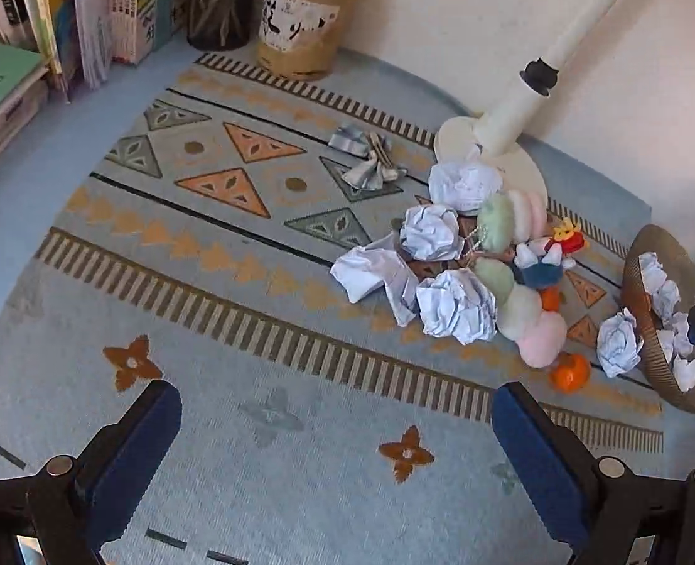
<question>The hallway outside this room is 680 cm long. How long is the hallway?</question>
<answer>680 cm</answer>
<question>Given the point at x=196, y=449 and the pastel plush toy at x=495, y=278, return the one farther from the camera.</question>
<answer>pastel plush toy at x=495, y=278</answer>
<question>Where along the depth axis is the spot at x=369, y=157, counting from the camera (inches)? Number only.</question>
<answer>14.1</answer>
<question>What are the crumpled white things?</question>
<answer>Crumpled paper balls</answer>
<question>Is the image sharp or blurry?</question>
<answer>Fairly clear, slightly soft</answer>
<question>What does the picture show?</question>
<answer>A gripper's two jaws are over a patterned grey-blue cloth or rug with crumpled paper, pastel soft items, small orange objects and a brown dish.</answer>
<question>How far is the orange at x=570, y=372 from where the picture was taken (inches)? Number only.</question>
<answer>11.8</answer>
